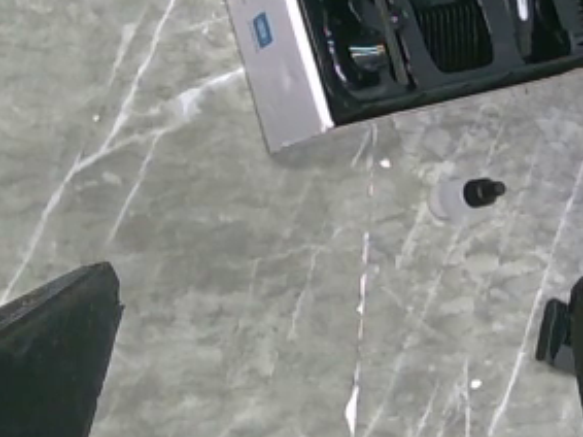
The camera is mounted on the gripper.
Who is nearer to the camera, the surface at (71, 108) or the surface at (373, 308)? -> surface at (71, 108)
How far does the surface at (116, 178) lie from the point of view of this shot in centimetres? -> 39.1
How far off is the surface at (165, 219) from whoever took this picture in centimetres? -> 40.0
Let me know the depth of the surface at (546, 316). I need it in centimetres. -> 50.8
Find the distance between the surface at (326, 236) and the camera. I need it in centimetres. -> 44.1
